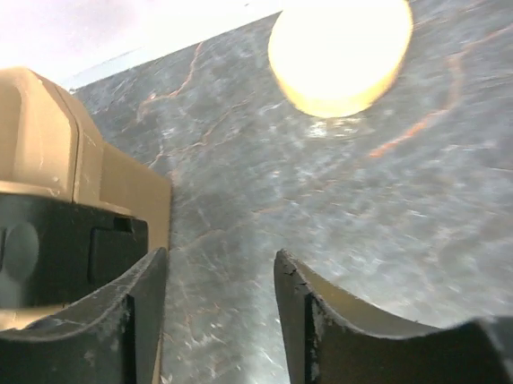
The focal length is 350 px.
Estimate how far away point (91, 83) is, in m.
0.406
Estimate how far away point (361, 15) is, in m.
0.279
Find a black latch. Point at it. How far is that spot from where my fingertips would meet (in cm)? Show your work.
Where the fingertips would meet: at (219, 257), depth ≈ 14.9 cm
Black latch: at (56, 250), depth ≈ 16.1 cm
Forward = object depth − fingertip depth = 16.1 − 14.9 = 1.2 cm
Right of the fingertips ≈ -7.5 cm
Down from the fingertips ≈ -0.2 cm
Straight-line distance = √(forward² + right² + down²) = √(1.2² + (-7.5)² + (-0.2)²) = 7.6 cm
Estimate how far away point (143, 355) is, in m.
0.100
